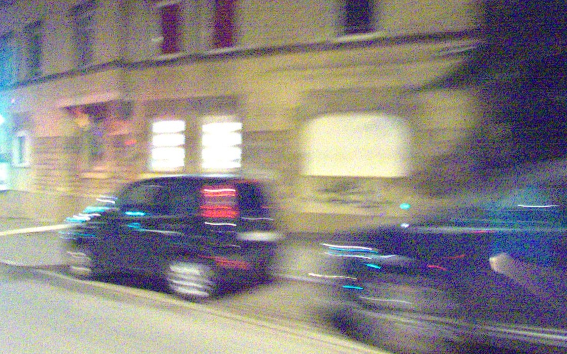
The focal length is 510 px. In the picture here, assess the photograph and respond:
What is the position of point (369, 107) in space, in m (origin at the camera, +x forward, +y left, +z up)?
(11.60, -1.90, 1.52)

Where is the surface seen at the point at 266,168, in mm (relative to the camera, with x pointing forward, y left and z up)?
(12427, 426, 218)

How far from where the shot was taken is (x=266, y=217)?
6599 mm

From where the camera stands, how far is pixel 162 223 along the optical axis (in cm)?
623

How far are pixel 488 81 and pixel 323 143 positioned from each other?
4485mm

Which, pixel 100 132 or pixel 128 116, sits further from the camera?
pixel 100 132

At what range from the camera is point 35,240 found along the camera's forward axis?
38.9 ft

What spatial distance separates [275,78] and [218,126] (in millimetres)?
2050

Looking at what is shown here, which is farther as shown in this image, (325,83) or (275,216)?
(325,83)

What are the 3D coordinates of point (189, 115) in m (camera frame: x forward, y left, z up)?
(13.40, 2.53, 1.60)

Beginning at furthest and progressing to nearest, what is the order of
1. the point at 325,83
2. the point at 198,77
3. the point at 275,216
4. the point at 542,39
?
the point at 198,77, the point at 325,83, the point at 542,39, the point at 275,216

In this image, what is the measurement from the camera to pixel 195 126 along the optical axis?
525 inches

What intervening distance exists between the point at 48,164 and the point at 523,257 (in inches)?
618

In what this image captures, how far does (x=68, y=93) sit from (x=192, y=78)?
4831mm

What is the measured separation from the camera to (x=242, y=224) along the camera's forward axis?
615 cm

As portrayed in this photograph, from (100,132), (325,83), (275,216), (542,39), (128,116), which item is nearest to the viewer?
(275,216)

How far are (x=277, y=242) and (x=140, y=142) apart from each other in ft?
28.2

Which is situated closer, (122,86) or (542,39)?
(542,39)

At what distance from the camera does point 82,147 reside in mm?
15896

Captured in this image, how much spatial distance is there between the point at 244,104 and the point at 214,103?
91 cm

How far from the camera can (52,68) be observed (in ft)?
52.9

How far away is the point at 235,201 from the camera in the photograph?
6.07m

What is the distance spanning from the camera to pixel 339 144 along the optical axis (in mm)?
12066
